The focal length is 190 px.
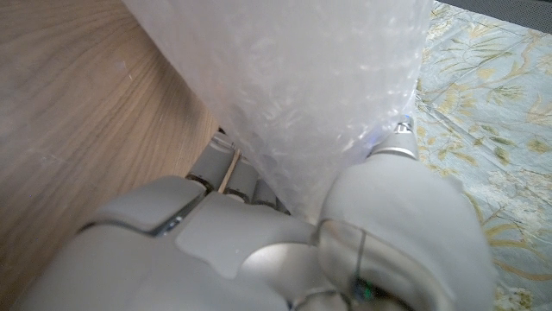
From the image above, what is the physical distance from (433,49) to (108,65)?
0.90 m

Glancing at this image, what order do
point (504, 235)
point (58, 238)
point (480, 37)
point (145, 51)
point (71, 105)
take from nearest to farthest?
point (58, 238) → point (71, 105) → point (145, 51) → point (504, 235) → point (480, 37)

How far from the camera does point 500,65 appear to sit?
21.11 inches

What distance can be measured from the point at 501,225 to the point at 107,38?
2.249 ft

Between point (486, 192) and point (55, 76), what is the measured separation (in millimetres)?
675

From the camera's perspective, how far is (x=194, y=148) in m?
0.29

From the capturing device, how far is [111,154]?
0.569ft

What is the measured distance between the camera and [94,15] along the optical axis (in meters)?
0.22

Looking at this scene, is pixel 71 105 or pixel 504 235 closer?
pixel 71 105

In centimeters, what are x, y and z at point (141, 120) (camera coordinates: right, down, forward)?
(-15.9, -4.5, 22.1)

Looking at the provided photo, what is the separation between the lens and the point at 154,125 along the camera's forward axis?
0.775 ft

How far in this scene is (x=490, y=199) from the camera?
39.2 cm

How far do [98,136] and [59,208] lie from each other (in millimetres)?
66

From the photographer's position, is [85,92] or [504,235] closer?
[85,92]

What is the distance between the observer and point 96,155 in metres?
0.16

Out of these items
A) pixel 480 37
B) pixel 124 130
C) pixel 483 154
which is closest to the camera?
pixel 124 130

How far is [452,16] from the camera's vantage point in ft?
2.31

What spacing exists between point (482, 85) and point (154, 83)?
78.7cm

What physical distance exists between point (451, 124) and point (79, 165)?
721 mm

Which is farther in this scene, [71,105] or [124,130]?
[124,130]

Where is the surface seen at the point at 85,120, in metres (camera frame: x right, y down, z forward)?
(-0.167, -0.033, 0.165)

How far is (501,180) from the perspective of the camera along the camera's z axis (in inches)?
15.90

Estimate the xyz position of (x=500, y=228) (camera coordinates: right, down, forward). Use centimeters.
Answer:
(41.9, 11.5, 36.3)
